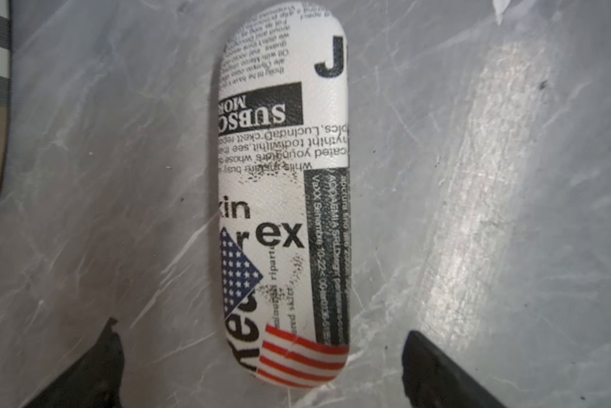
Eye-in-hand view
Would a 6.4 centimeters advance of the TCP along its approach vector fall short of the white newsprint eyeglass case located at (284, 182)?
A. Yes
B. No
B
aim check on the white newsprint eyeglass case located at (284, 182), tolerance 2 centimeters
A. Yes
B. No
B
